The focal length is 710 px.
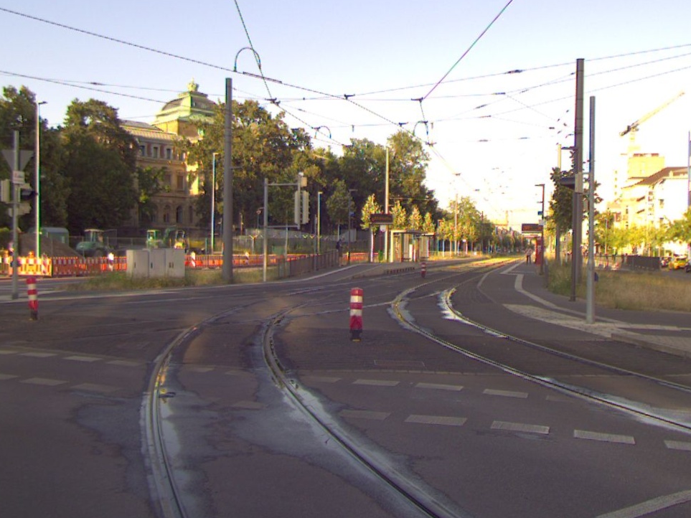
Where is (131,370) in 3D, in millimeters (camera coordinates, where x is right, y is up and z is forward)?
(-2459, -1237, 8154)

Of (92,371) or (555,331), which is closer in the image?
(92,371)

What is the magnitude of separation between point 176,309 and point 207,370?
22.9 ft

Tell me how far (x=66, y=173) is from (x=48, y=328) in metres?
73.6

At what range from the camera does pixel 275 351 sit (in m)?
9.71

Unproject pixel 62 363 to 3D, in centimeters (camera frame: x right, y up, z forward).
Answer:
(-338, -120, 844)

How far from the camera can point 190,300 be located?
17516 mm

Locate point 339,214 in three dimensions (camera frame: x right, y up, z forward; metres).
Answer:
(-0.39, 2.92, 47.84)

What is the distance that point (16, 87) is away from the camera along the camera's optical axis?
78754mm

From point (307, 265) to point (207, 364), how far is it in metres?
29.1

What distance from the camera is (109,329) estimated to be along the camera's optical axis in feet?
37.8

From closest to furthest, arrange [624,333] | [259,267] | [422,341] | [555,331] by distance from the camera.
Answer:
[422,341] < [624,333] < [555,331] < [259,267]

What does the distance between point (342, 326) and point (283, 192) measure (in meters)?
26.2

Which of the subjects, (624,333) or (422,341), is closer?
(422,341)

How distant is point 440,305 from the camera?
1710cm

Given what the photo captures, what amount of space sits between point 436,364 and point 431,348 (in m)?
1.34

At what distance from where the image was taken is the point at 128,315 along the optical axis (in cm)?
1392

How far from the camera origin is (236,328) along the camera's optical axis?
39.7ft

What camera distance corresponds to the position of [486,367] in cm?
860

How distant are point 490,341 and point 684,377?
310 cm

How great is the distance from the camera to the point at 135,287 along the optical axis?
2151 cm

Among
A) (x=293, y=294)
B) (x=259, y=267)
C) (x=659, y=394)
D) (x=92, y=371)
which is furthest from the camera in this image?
(x=259, y=267)

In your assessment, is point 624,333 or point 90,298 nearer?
point 624,333
